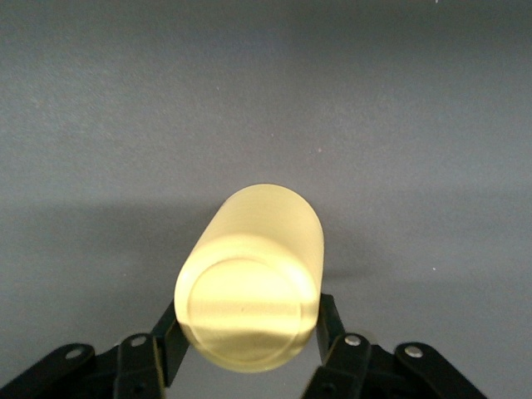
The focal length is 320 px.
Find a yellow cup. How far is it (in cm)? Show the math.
Location: (248, 287)
Endpoints: (197, 243), (317, 315)
Size in the image = √((317 - 197)² + (315 - 243)²) = 140 px
True size ≈ 5.6 cm
Depth = focal length · true size / size in the image = 320 · 5.6 / 140 = 12.8 cm
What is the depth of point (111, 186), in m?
0.199
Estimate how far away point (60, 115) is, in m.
0.193
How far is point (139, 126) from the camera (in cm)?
19.4
